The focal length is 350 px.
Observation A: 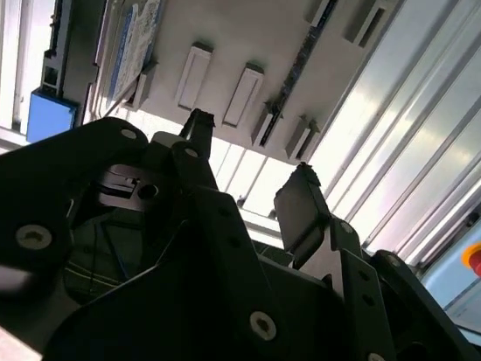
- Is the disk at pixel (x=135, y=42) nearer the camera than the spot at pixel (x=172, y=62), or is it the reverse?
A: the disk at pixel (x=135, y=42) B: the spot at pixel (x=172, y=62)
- A
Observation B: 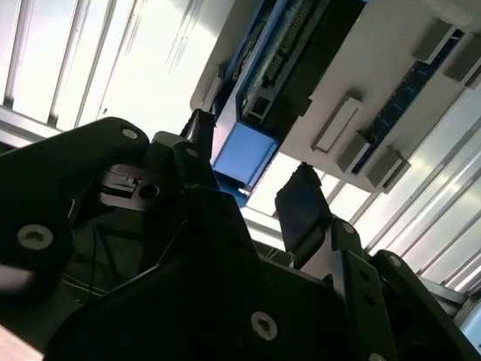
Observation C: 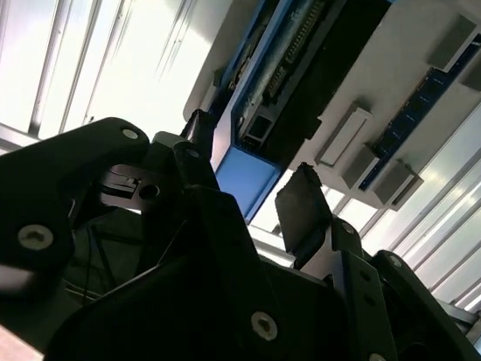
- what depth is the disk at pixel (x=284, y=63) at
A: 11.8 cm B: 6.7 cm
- A
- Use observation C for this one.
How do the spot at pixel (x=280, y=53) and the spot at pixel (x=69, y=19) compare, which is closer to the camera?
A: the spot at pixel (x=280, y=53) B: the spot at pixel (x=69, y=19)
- A
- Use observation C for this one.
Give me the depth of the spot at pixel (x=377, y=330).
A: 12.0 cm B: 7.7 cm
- B
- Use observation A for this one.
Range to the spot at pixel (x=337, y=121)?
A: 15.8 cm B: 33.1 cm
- B
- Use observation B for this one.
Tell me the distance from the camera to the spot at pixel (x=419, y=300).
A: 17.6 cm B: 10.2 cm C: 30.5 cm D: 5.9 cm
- B
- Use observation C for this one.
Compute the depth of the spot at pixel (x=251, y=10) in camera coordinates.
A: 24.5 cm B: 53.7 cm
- A
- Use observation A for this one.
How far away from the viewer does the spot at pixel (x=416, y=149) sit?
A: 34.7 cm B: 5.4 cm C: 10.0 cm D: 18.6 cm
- A
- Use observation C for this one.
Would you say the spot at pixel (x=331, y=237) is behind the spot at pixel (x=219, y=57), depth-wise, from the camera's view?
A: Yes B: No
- B
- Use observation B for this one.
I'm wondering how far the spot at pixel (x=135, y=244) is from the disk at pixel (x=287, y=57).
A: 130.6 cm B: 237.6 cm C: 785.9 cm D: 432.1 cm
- A
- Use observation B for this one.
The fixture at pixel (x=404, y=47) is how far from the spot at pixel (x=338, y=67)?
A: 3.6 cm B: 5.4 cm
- B
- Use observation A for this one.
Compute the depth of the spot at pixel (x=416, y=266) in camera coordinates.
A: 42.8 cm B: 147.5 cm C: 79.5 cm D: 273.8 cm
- A
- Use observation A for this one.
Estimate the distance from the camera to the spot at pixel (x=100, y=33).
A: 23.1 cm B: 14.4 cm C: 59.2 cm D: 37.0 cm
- B
